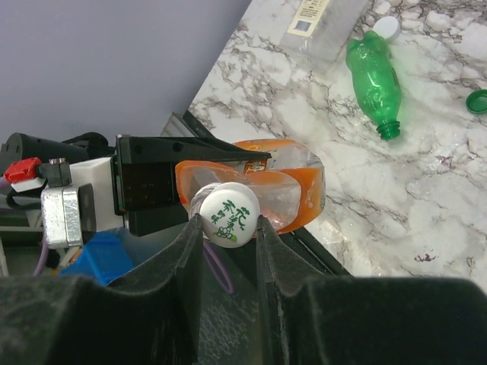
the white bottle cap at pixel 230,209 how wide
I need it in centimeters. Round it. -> 3 cm.
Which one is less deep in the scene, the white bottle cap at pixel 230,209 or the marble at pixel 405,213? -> The white bottle cap.
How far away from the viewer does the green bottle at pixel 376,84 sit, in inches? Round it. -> 16 in.
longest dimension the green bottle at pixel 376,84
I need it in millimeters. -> 152 mm.
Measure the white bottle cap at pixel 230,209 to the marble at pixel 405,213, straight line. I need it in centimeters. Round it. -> 37 cm.
